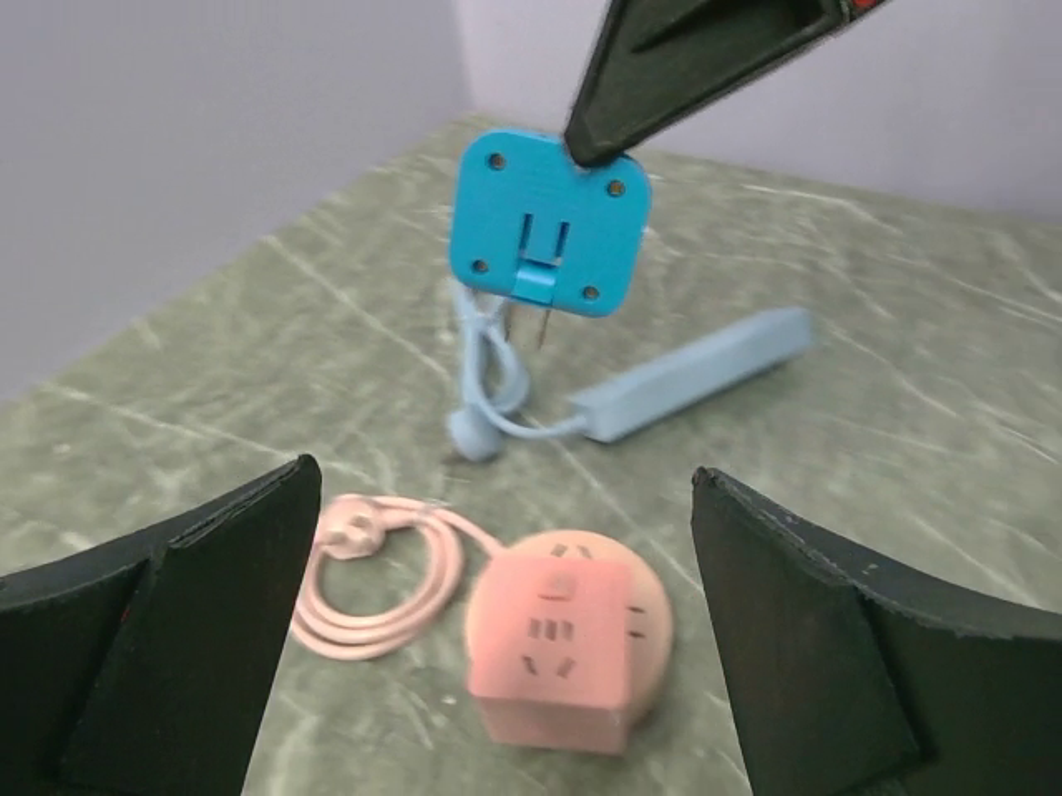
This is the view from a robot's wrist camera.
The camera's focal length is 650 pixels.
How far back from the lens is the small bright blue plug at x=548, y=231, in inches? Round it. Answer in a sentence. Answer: I'd estimate 9 inches.
